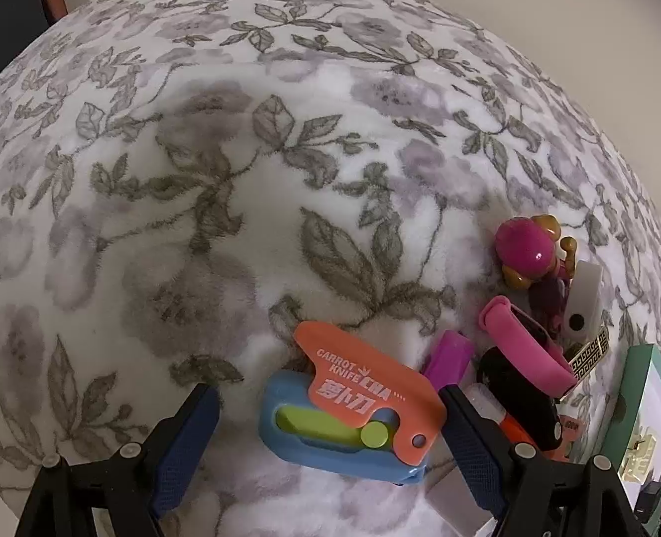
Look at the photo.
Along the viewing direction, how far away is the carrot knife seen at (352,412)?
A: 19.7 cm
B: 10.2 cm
B
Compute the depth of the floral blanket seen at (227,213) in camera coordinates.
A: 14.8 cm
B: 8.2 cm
A
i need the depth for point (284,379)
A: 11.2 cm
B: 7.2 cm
A
